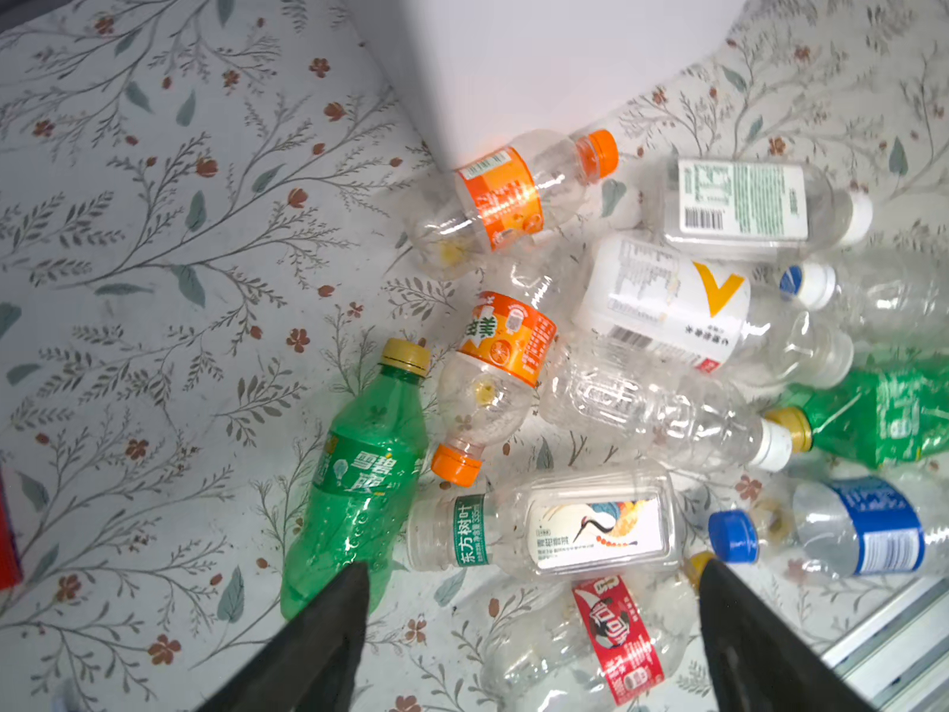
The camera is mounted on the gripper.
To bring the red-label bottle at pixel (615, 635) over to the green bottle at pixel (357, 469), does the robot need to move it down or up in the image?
Up

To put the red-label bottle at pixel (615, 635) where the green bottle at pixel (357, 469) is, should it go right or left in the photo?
Left

